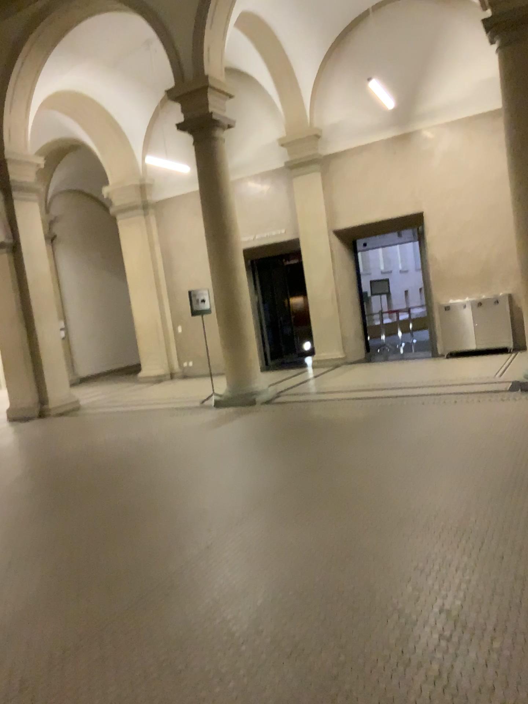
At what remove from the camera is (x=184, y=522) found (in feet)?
13.1

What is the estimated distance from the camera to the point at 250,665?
2.34 meters

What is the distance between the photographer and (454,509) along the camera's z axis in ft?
11.8

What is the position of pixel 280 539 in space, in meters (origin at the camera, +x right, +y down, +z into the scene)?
(0.11, 1.16, 3.51)

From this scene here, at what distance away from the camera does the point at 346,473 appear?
4.58m

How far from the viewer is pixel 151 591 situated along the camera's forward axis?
3074 millimetres

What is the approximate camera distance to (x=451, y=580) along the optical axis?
109 inches

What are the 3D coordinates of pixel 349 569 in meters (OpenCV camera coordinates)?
(0.44, 1.15, 3.02)

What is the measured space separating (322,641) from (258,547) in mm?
1036

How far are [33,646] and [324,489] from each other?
2.21 meters

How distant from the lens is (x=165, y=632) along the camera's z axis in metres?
2.66

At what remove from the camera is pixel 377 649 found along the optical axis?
2324 millimetres

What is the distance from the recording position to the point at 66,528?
4223 millimetres

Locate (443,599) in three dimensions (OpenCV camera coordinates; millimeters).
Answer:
(802, 1138, 2623)
